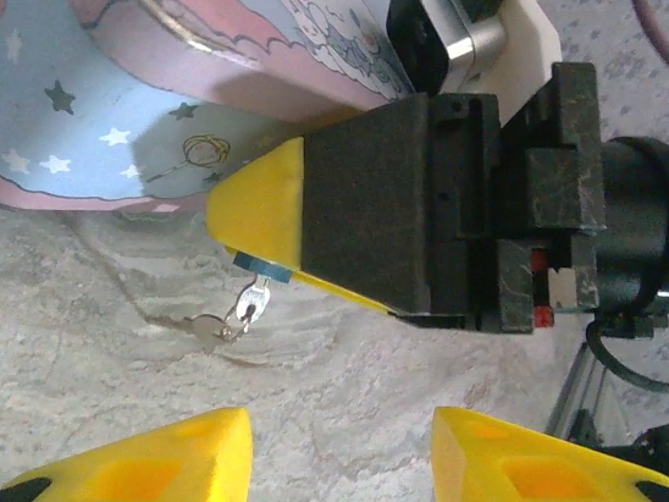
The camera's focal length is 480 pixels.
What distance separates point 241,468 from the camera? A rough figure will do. 9 cm
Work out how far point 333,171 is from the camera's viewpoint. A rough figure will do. 13 cm
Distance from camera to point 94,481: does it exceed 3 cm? yes
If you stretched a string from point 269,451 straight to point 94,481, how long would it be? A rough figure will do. 14 cm
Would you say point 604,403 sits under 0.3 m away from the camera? no
